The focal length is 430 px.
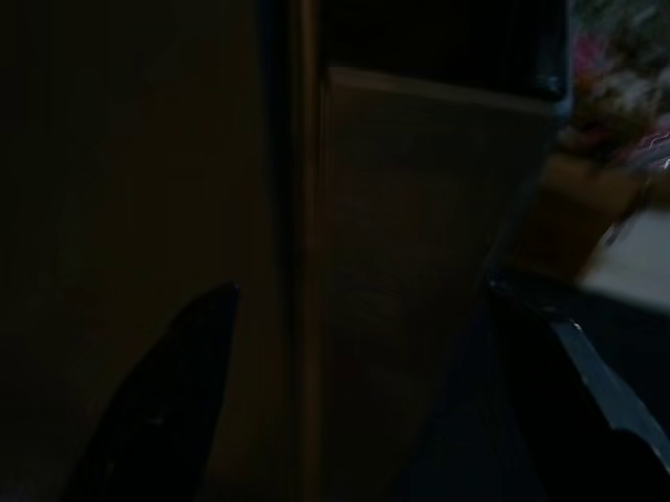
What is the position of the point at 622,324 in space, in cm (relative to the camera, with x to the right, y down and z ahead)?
(59.9, 15.8, 88.8)

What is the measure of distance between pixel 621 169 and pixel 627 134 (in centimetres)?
7.2

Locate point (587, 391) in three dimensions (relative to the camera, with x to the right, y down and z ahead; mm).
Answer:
(40, 23, 67)

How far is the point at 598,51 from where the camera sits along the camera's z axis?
875 mm

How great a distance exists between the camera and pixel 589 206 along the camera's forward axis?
0.811 m

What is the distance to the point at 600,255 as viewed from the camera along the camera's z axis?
0.914 m

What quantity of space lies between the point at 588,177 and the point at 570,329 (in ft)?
2.891

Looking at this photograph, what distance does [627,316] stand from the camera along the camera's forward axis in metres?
0.898

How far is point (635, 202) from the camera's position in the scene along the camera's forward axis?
0.834 metres

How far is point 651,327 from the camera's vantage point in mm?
886

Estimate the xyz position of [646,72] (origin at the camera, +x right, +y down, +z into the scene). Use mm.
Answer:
(646, -373, 884)

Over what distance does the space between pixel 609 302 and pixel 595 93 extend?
0.438 meters

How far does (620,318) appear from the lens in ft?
2.937

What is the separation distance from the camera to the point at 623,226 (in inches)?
36.35

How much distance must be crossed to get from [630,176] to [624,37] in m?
0.323

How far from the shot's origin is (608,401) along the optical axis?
6.5 cm
